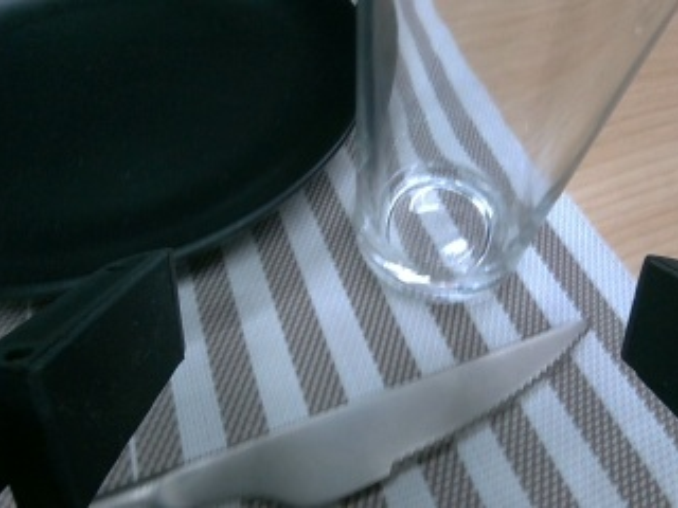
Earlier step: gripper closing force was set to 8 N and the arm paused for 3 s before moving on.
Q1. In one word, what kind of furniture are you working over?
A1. Table

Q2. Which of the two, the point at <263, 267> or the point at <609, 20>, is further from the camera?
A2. the point at <263, 267>

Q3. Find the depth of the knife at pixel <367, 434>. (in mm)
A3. 118 mm

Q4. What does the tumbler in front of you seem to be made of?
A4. It seems to be made of clear glass.

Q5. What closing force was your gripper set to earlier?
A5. 8 N

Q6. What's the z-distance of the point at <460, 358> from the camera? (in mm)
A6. 134 mm

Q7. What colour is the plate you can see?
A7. Black

